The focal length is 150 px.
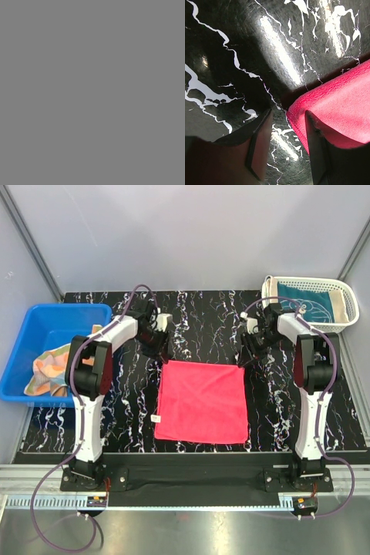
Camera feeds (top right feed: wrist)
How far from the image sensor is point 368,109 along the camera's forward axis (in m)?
0.179

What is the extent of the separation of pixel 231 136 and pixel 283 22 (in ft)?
0.297

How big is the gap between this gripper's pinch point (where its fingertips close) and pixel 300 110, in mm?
13

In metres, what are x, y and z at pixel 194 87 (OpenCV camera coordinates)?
(-0.064, -0.004, 0.122)

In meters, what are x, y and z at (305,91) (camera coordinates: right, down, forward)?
(0.029, -0.001, 0.154)

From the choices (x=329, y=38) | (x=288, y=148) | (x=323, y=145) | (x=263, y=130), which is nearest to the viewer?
(x=323, y=145)

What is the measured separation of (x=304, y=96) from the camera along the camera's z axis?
149mm

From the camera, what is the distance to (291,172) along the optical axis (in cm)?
21.5

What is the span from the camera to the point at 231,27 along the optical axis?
10.9cm

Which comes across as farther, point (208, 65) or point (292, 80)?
point (292, 80)

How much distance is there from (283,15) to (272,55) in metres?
0.031

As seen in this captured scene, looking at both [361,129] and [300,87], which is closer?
[300,87]

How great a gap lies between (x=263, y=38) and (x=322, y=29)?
0.053 meters

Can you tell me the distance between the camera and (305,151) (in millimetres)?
201

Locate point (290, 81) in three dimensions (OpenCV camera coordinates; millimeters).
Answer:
(13, -10, 143)

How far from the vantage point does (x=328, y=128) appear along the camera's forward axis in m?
0.091

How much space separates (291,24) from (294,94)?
6.5cm

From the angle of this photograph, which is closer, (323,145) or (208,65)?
(323,145)

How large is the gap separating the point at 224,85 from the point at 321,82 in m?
0.093

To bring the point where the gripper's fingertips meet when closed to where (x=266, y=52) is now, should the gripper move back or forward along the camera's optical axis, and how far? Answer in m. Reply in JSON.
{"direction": "back", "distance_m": 0.024}

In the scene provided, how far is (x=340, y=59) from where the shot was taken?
14.8 centimetres

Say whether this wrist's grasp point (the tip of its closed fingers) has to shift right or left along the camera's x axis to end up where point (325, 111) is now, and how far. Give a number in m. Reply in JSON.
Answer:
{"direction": "right", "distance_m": 0.041}

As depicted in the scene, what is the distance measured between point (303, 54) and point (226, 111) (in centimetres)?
8.6

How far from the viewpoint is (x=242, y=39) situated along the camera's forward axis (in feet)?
0.378

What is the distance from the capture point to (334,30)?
131mm

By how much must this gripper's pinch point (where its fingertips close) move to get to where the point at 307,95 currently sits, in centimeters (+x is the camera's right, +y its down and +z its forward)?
(1.9, -1.8, 0.0)

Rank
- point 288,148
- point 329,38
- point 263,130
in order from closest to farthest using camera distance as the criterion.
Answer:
1. point 263,130
2. point 329,38
3. point 288,148
